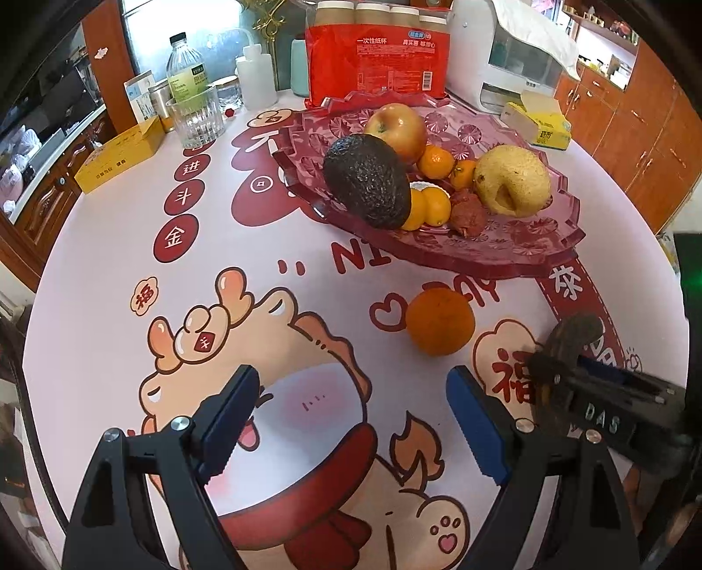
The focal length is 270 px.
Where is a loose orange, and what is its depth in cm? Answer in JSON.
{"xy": [440, 321], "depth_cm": 15.1}
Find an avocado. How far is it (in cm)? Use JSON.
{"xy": [367, 182], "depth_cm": 16.0}
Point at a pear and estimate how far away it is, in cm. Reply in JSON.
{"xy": [511, 182], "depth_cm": 17.1}
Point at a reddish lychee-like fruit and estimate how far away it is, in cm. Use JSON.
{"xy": [468, 215], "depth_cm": 20.1}
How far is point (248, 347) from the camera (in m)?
0.177
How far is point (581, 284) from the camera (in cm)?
21.0
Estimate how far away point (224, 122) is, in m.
0.359
